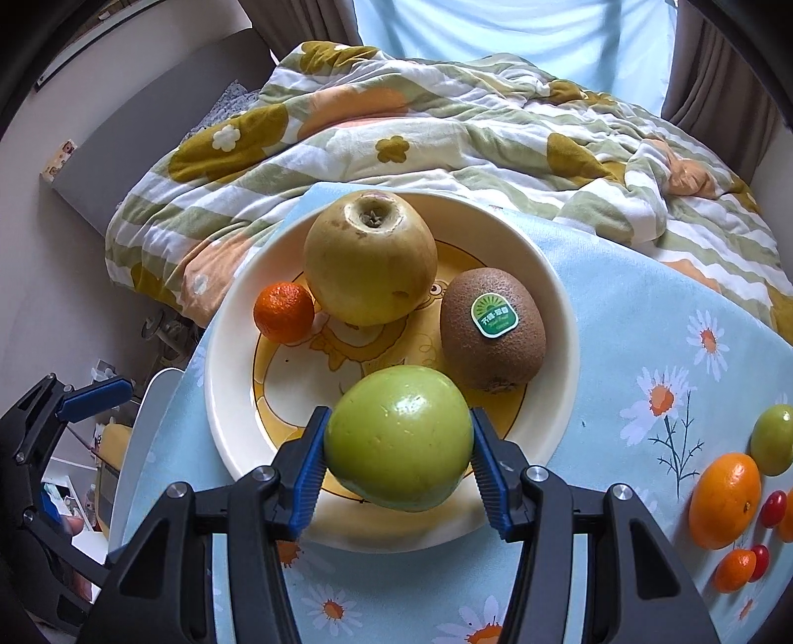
Tell me the width of the large yellow pear in the real world. Report lengths in inches. Leave out the unit.
2.6
Which of the large yellow pear and the blue daisy cloth is at the front, depth-wise?
large yellow pear
Measure how far the cream plate near (223,387) and the green apple near (399,439) are from each other. Report lengths in inches. Leave out the unit.
4.7
In three-dimensional space, how far apart are the flowered quilt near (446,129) and the small tangerine near (284,311) (inches)? Leave out the unit.
20.6
